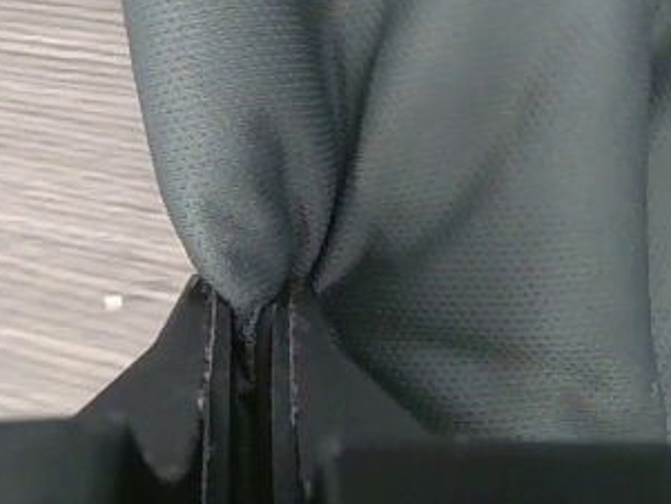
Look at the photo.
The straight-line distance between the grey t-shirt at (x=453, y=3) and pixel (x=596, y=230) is 4.4 cm.
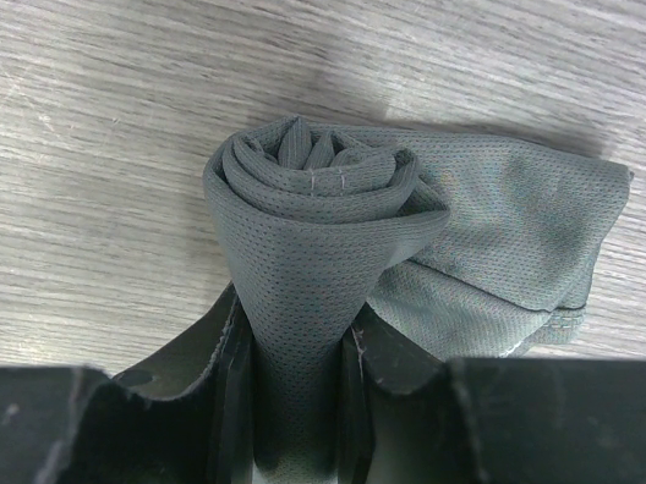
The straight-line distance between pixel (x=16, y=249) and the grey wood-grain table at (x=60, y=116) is 4.7 cm.
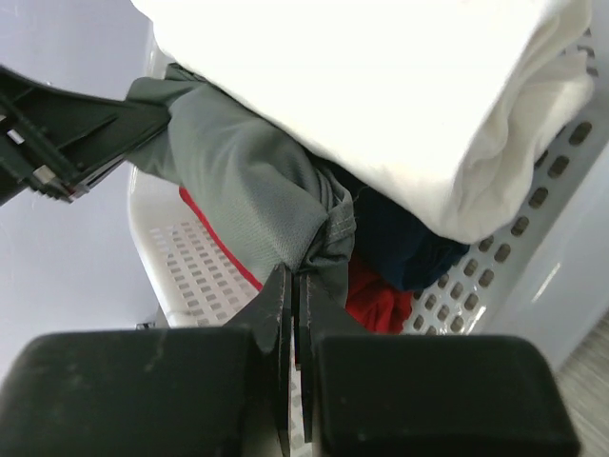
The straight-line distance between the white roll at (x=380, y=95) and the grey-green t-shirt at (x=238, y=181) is 6.3 cm.
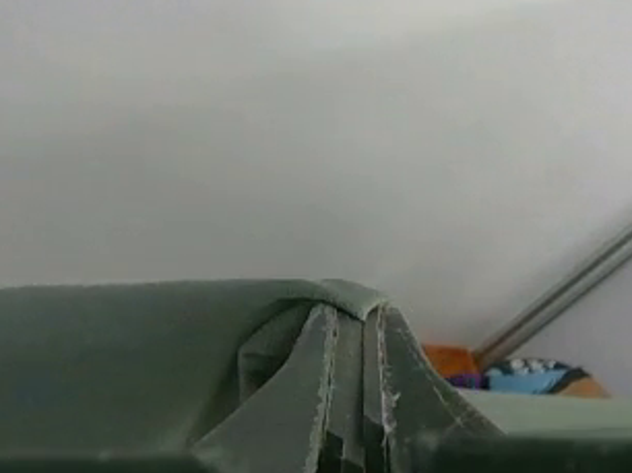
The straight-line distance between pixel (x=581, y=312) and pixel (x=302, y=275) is 41.2 cm.
